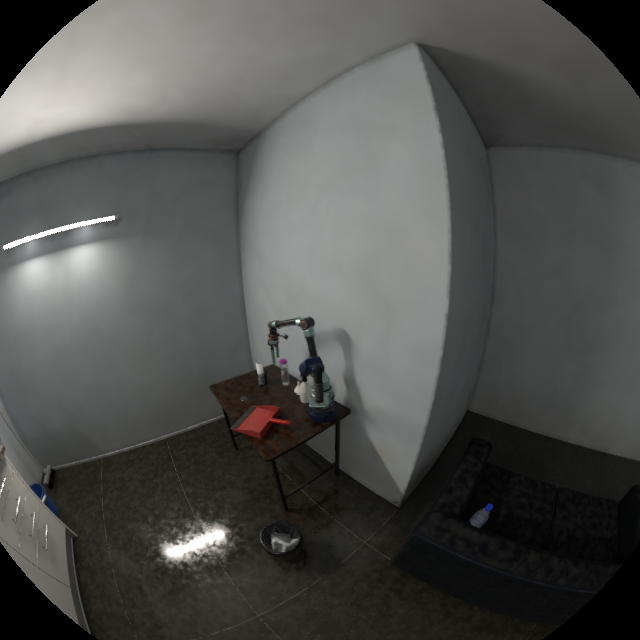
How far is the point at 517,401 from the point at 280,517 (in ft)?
7.677

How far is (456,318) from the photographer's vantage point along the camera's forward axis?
3.006 ft

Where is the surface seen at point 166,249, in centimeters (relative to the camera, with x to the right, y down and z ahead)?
(-128.6, -59.1, 161.4)

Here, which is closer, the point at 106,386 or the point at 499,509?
the point at 499,509

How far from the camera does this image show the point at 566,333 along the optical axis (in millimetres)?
1222

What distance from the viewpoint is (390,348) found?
1063 mm

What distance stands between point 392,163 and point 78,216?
221.8 centimetres

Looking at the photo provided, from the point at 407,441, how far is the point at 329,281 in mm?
973

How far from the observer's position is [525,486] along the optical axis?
761 mm

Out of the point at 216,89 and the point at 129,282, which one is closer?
the point at 216,89

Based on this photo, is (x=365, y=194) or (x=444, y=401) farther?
(x=444, y=401)

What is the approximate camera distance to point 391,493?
1.226m

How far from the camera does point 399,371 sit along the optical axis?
3.434 ft

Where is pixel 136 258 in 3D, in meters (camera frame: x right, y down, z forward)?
(-1.488, -0.499, 1.451)

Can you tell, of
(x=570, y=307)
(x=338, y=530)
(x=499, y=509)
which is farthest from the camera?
(x=570, y=307)

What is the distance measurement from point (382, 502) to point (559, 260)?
236.7cm

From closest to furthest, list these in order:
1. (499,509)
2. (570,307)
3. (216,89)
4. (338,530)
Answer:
(499,509) < (216,89) < (338,530) < (570,307)

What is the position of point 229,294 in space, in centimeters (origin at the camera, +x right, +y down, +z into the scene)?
(-85.5, -24.1, 209.8)

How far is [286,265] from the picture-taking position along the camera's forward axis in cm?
155.5

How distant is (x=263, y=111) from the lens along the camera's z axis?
1.161 m

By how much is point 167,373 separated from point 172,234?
1.230 metres

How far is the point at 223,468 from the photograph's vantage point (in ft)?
5.144

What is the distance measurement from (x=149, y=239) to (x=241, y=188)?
0.952 metres
